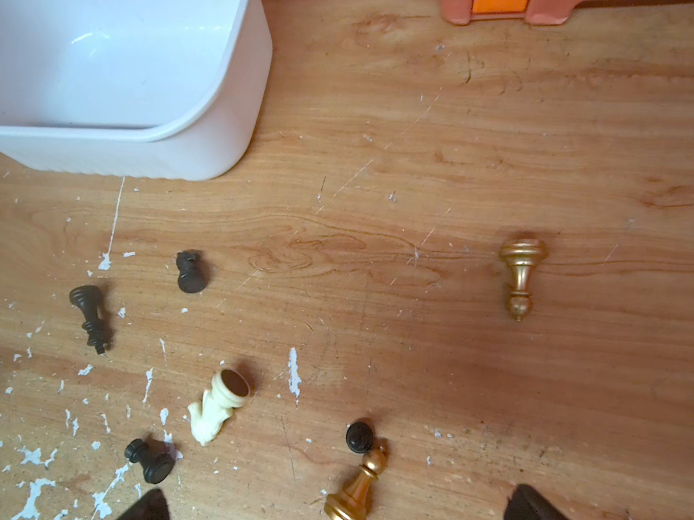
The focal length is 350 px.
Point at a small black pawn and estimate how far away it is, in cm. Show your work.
Position in the image: (157, 464)
Endpoints: (132, 442), (166, 476)
Size in pixels = sqrt((166 - 132)^2 + (476 - 442)^2) = 48 px
Physical size: about 3.0 cm
Depth = focal length * physical size / size in pixels = 350 * 3.0 / 48 = 21.9 cm
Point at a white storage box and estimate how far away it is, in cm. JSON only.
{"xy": [122, 87], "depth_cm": 31.6}
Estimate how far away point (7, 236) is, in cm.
30.1
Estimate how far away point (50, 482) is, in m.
0.236
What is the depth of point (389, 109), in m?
0.261
